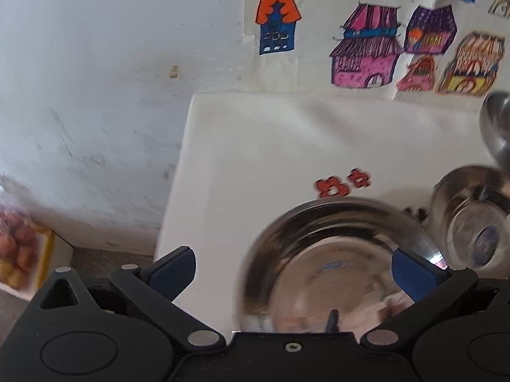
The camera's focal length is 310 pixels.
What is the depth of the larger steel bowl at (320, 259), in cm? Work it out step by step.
Actual size ≈ 8.9 cm
Edge pixels: (339, 314), (344, 197)
Size in the image = √((344 - 339)² + (314 - 197)²) = 117 px
Distance from the camera = focal length · actual size / size in the image = 310 · 8.9 / 117 = 23.6 cm
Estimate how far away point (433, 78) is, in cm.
33.1
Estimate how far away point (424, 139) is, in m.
0.325
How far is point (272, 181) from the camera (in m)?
0.284
